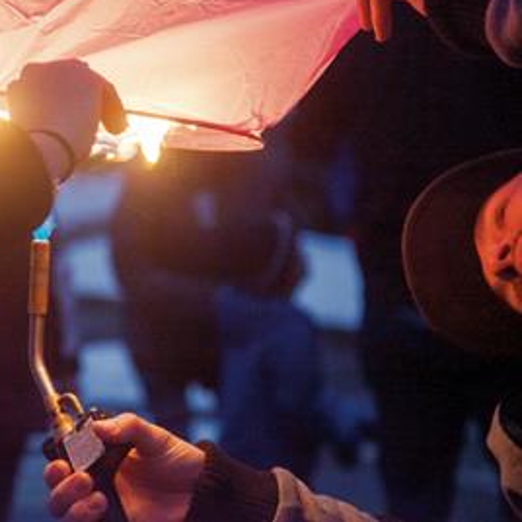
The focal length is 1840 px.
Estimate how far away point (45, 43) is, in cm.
129.9
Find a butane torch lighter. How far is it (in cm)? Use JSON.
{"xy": [69, 406], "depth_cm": 144.2}
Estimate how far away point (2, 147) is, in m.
1.18
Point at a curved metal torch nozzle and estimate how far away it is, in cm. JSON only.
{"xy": [39, 335], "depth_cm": 139.3}
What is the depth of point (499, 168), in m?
1.56
